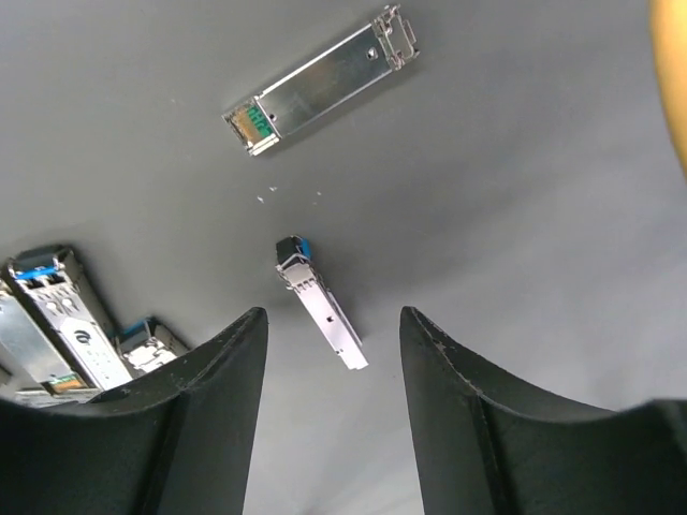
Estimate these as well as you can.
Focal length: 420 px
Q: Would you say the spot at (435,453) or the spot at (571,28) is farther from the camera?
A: the spot at (571,28)
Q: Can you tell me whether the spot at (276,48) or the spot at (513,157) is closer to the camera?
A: the spot at (276,48)
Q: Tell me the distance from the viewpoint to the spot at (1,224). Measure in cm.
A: 12.3 centimetres
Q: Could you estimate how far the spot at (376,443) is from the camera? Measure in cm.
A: 21.1 centimetres
